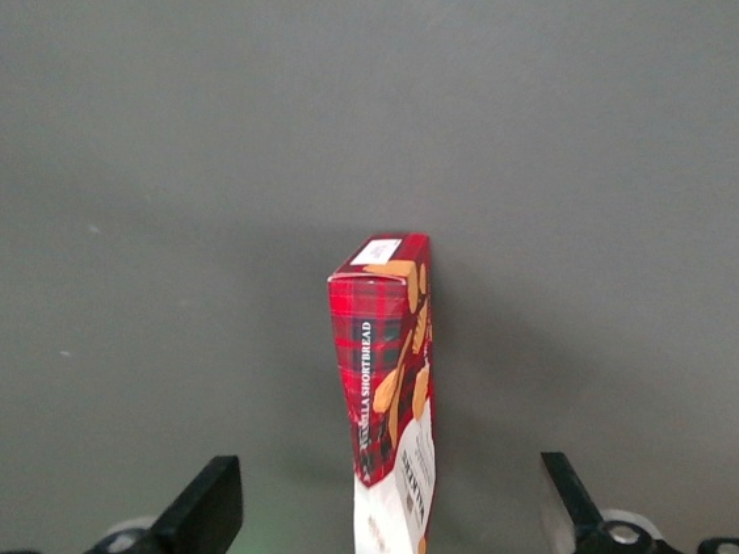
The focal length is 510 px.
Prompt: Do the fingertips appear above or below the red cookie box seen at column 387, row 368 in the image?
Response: Below

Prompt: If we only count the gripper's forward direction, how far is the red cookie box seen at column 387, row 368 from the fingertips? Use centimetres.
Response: 11.6 cm

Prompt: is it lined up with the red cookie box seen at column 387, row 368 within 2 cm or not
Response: Yes

